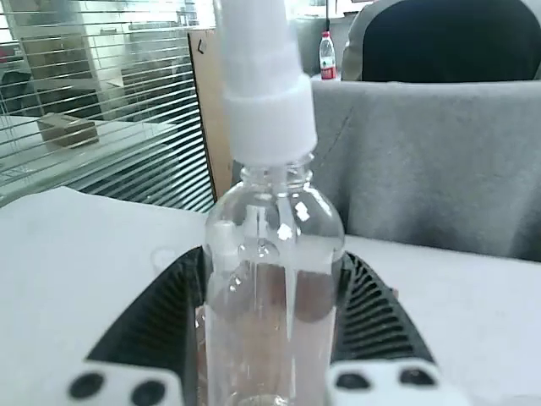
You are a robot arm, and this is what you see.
Point column 406, row 188 sits deeper in the scene than point column 101, row 315, by 9.2 cm.
For point column 171, row 239 versus point column 482, row 178, the deeper object is point column 171, row 239.
From point column 513, row 288 to point column 482, row 178 it is 13.7 cm.
Point column 494, row 257 has a depth from the camera of 45.2 cm.
Out of point column 484, row 202 and point column 513, row 288, the one further from the camera is point column 484, row 202.
